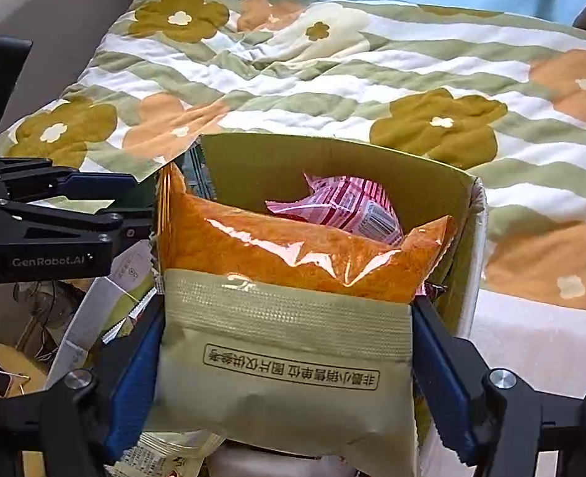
(1) Need depth of the spot at pixel (417,193) from the camera. Answer in a sentence.
Solution: Judging by eye, the spot at pixel (417,193) is 11.0 inches from the camera.
(2) Need depth of the spot at pixel (507,326) from the camera. Answer in a sentence.
Solution: Judging by eye, the spot at pixel (507,326) is 12.7 inches from the camera.
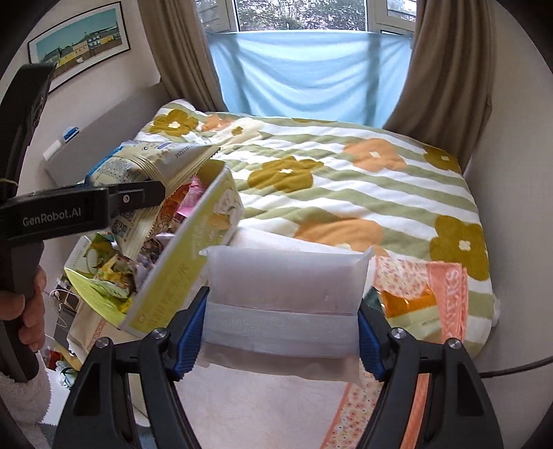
(3) Need depth of the spot at pixel (358,70) from the camera. Answer in a sentence.
Solution: Judging by eye, the spot at pixel (358,70) is 39.5 inches from the camera.
(4) Need depth of the spot at pixel (324,76) from the camera. Answer in a sentence.
Solution: Judging by eye, the spot at pixel (324,76) is 44.1 inches from the camera.
